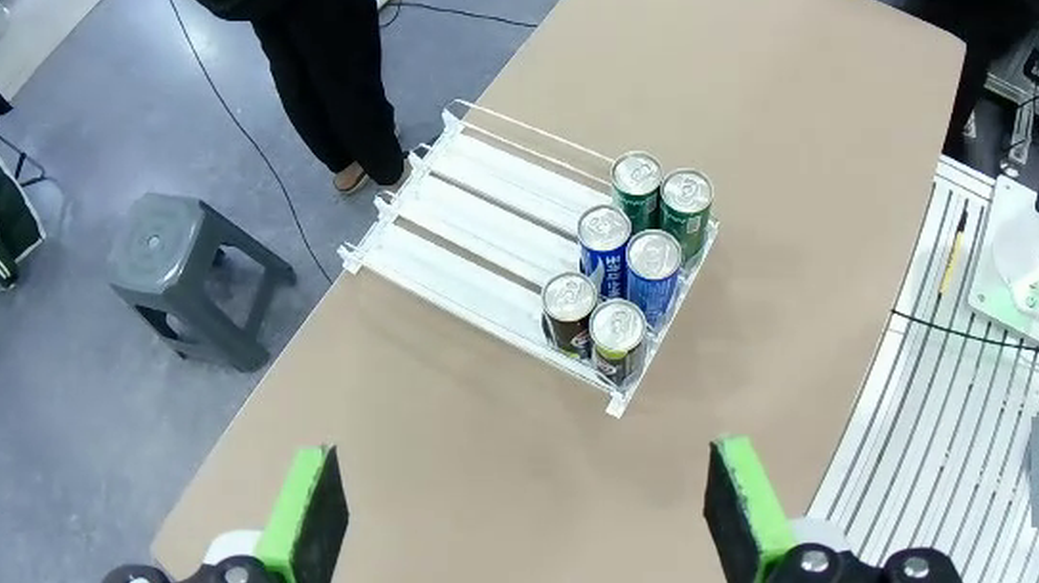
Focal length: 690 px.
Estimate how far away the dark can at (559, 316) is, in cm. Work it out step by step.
Physical size: about 4.5 cm
Edge pixels: (542, 316), (590, 316)
Apparent size = 590 - 542 = 48 px
Distance = focal length * physical size / apparent size = 690 * 4.5 / 48 = 64.7 cm
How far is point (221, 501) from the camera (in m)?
0.699
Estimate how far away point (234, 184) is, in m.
2.072
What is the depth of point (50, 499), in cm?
159.8
